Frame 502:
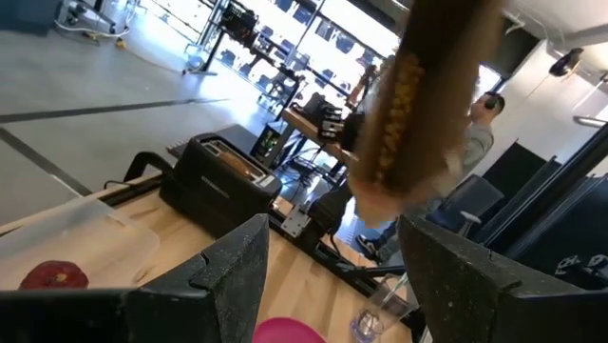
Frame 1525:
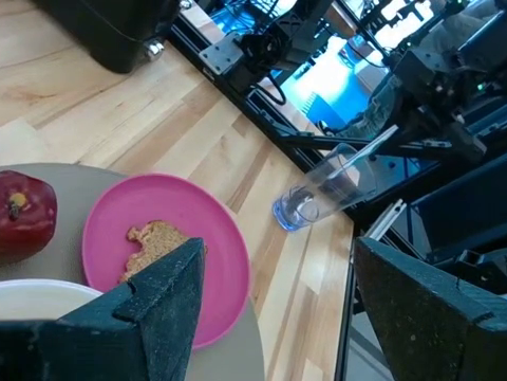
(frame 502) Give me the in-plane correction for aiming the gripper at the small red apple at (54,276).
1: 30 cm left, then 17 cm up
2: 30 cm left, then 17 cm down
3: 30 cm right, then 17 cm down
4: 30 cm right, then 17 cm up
2
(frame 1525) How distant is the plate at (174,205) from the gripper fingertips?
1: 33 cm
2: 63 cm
1
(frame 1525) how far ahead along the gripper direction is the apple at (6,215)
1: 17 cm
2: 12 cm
2
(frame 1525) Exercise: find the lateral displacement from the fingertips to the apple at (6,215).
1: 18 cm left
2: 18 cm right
1
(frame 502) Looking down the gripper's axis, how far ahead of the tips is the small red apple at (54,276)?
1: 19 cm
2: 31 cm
1
